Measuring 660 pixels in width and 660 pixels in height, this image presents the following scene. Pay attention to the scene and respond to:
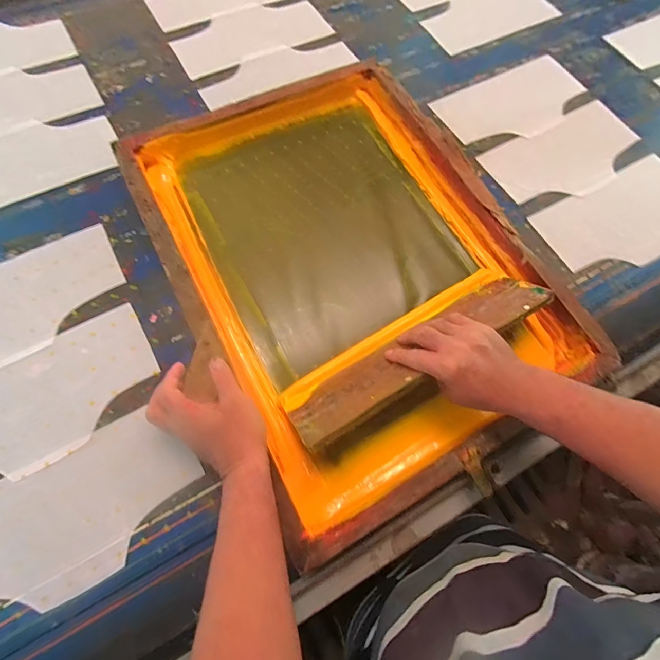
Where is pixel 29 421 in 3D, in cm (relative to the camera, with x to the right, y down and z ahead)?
(-40.5, 12.3, 48.2)

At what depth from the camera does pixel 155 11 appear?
0.785 meters

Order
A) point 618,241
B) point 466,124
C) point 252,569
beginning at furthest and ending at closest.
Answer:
1. point 466,124
2. point 618,241
3. point 252,569

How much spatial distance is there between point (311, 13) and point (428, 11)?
269mm

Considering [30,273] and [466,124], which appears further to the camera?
[466,124]

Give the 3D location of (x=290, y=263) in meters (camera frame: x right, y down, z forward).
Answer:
(-0.065, -0.107, 0.581)

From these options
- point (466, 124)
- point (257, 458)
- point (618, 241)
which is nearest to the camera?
point (257, 458)

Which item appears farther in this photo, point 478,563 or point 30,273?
point 30,273

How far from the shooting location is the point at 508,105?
0.740 m

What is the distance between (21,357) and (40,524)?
227 millimetres

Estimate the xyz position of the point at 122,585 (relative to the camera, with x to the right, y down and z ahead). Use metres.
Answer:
(-0.247, 0.304, 0.427)

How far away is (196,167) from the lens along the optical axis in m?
0.629

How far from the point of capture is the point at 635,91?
75.0cm

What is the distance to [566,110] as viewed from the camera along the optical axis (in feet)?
2.398

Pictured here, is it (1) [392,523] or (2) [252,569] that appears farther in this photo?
(1) [392,523]

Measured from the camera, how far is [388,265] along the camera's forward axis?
0.581m

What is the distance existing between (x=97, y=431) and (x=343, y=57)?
0.832 meters

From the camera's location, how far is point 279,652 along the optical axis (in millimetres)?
296

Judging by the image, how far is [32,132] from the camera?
65.4 cm

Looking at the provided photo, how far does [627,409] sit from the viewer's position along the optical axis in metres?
0.357

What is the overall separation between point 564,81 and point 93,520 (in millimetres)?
1145

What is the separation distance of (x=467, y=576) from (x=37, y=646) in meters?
0.494

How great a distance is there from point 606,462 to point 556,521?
135.4 centimetres
